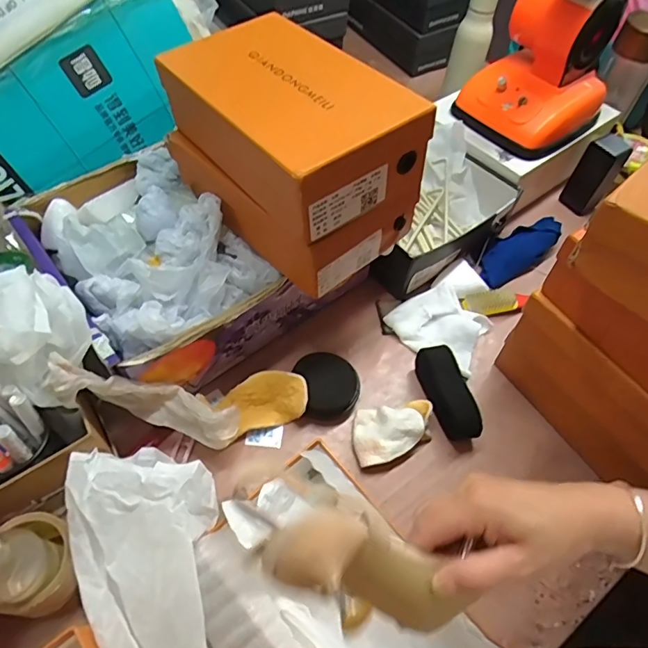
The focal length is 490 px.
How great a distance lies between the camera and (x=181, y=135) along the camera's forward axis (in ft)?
2.046

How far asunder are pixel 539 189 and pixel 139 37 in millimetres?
691

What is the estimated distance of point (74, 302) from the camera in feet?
1.644

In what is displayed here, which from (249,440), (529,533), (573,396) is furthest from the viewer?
(249,440)

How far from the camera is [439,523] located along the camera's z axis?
1.047 ft

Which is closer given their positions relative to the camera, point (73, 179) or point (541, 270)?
point (73, 179)

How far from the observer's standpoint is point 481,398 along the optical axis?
0.656 meters

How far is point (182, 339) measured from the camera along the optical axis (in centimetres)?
54.7

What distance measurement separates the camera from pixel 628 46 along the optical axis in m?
0.836

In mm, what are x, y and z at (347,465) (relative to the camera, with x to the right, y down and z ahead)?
(31, 180, 628)

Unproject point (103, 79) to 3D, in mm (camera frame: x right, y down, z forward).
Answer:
(-286, -318, 641)

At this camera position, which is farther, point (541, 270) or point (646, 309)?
point (541, 270)

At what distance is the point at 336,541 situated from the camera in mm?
268

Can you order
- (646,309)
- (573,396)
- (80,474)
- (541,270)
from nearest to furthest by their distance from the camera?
(646,309) → (80,474) → (573,396) → (541,270)

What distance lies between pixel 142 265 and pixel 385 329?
1.158 ft

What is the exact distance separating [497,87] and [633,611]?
2.403 ft

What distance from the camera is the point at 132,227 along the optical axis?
63.2cm

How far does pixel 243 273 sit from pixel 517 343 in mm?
358

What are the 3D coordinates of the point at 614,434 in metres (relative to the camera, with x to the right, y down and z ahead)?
(0.319, 0.121, 0.542)

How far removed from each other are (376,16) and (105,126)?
2.426ft

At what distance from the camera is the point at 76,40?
60.7cm

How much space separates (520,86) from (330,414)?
0.604 m

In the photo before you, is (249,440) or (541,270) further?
(541,270)
